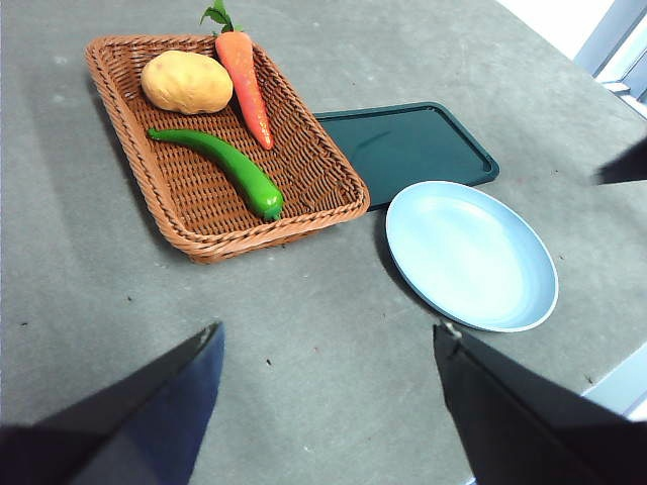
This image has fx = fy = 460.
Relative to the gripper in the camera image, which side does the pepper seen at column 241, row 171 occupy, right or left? left
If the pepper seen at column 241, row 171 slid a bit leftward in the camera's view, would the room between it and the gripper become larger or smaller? larger
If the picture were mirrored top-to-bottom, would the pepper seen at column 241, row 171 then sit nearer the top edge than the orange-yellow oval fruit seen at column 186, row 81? yes
